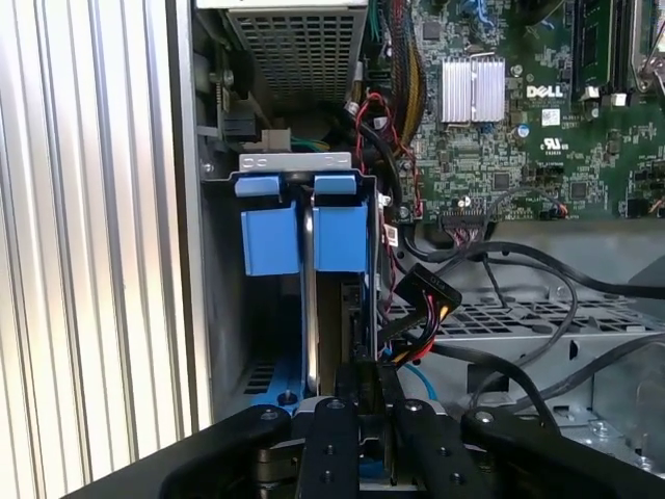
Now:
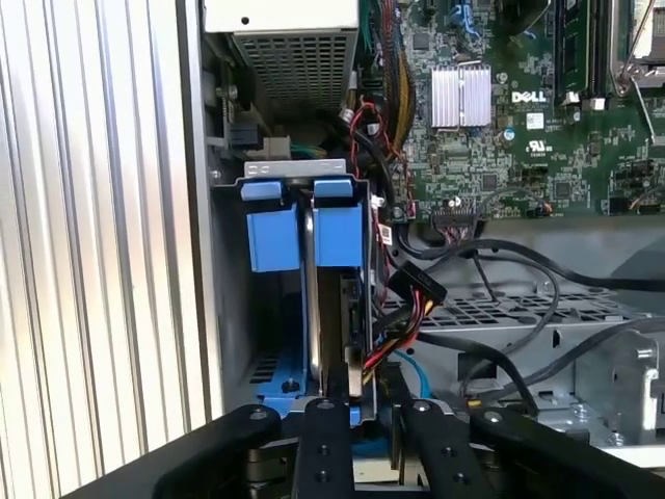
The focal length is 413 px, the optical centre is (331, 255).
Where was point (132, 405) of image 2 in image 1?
[122, 411]
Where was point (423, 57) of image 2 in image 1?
[433, 48]
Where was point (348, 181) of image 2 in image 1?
[352, 177]
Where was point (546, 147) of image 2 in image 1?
[561, 145]
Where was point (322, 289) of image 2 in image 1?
[321, 296]
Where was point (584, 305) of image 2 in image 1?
[601, 313]
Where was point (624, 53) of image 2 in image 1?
[647, 46]
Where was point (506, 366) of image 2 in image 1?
[520, 379]
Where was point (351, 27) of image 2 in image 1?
[360, 5]
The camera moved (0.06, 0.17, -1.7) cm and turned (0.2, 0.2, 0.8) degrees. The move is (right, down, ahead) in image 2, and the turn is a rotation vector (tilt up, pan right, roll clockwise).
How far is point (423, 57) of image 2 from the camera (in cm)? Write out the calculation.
In image 1: (433, 48)
Lens distortion: small
Without the rotation = (433, 48) rotated by (-0.2, -0.2, -0.8) degrees = (428, 49)
Shift in y = 49 - 57 = -8 px, too small to triangulate
Depth ≈ 30.9 cm
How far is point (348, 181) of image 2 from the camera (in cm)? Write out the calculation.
In image 1: (352, 177)
Lens distortion: small
Without the rotation = (352, 177) rotated by (-0.2, -0.2, -0.8) degrees = (349, 178)
Shift in y = 178 - 181 = -3 px, too small to triangulate
Depth ≈ 17.9 cm
